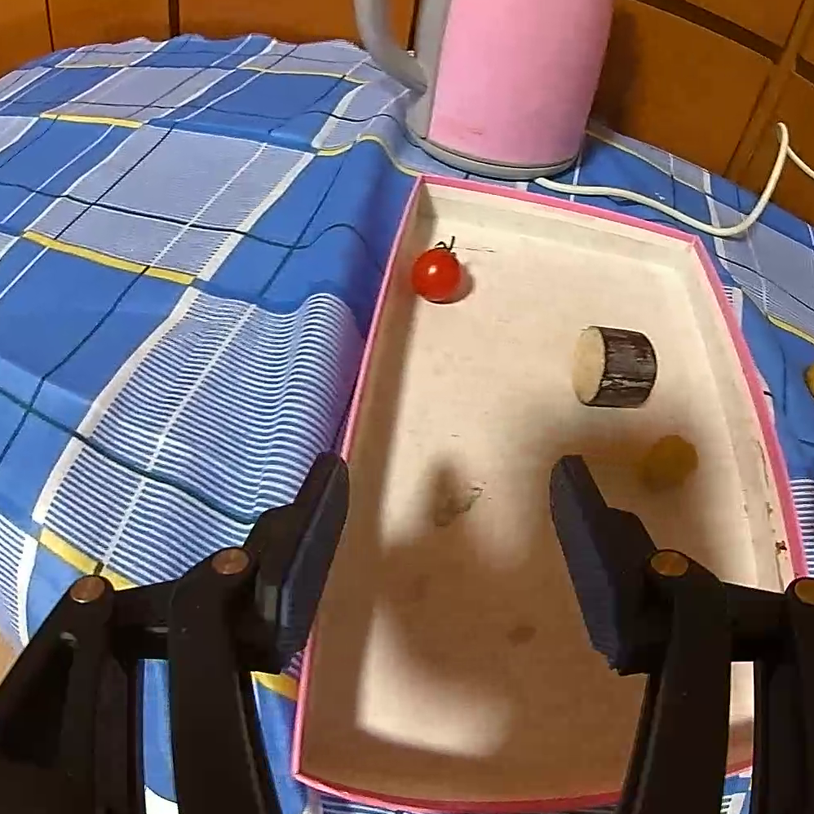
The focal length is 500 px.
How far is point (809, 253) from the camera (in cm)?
39.6
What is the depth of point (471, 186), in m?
0.29
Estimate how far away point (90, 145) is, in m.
0.33
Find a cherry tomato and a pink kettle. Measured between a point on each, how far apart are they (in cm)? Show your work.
Cherry tomato: pixel (435, 277), depth ≈ 24.4 cm
Pink kettle: pixel (516, 2), depth ≈ 26.1 cm
Difference in the image plane ≈ 18.6 cm
Depth difference = 26.1 - 24.4 = 1.7 cm
Distance = √(difference in the image plane² + depth difference²) = √(18.6² + 1.7²) = 18.7 cm
